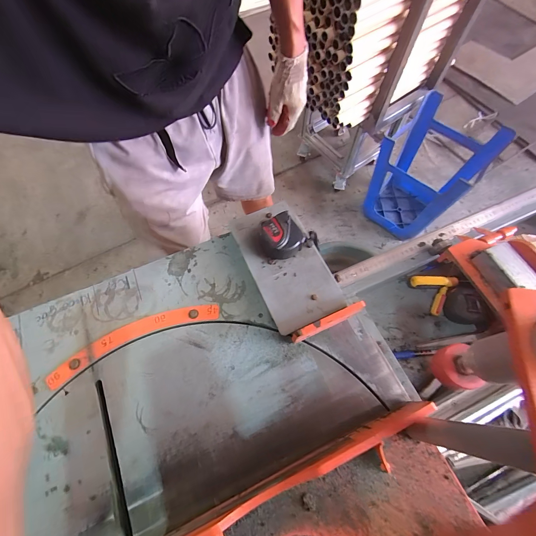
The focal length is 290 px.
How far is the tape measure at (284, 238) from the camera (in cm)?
43.9
